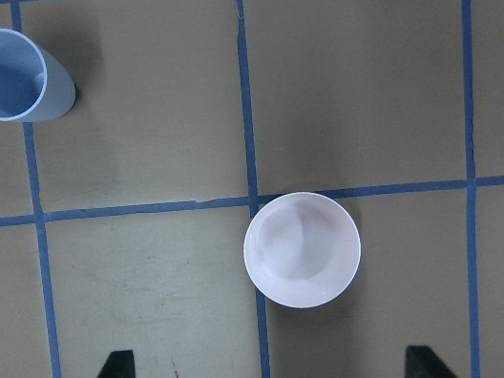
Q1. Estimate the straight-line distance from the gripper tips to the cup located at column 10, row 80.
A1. 41 cm

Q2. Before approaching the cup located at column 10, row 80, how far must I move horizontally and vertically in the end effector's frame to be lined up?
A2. left 24 cm; up 15 cm

